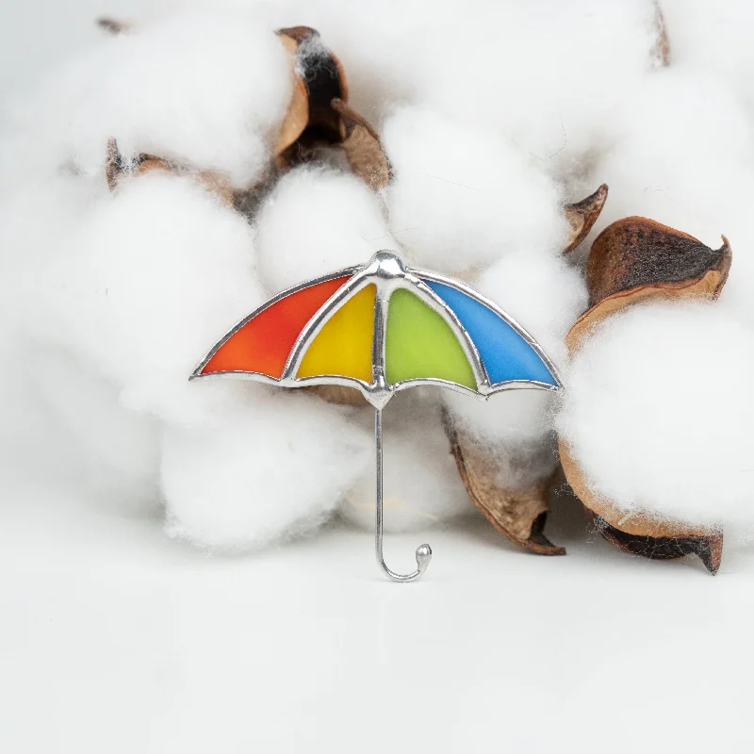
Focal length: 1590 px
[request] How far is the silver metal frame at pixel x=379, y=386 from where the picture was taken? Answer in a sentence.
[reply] The photo places the silver metal frame at pixel x=379, y=386 at a depth of 26.4 cm.
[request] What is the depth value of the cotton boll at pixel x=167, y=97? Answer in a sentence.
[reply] The camera is separated from the cotton boll at pixel x=167, y=97 by 27.9 cm.
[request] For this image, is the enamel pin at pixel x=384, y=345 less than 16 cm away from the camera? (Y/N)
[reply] N
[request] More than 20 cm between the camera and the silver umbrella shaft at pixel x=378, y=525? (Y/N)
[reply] Y
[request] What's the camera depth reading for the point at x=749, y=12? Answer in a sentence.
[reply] The distance from the camera to the point at x=749, y=12 is 30.6 cm.
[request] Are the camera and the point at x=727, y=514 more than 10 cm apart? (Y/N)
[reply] Y
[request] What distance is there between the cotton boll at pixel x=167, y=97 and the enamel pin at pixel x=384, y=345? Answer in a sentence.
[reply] The estimated distance from the enamel pin at pixel x=384, y=345 to the cotton boll at pixel x=167, y=97 is 6.0 cm.
